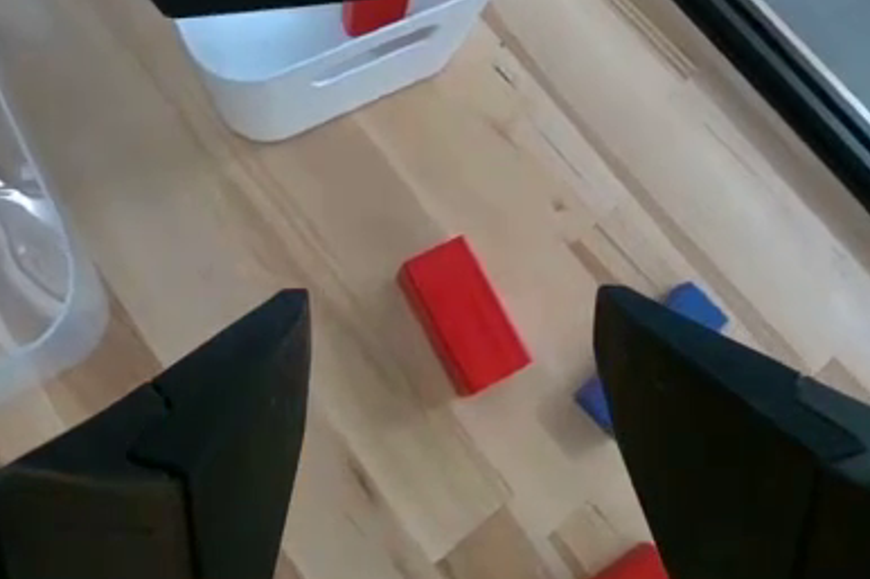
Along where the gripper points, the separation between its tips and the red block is 16.7 centimetres.
